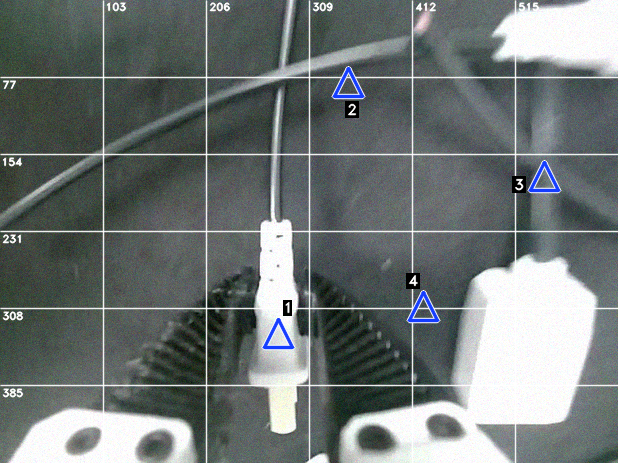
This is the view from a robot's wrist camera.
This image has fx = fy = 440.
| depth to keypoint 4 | 150 mm |
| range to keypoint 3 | 132 mm |
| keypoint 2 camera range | 120 mm |
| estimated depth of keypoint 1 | 121 mm |
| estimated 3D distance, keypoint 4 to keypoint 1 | 56 mm |
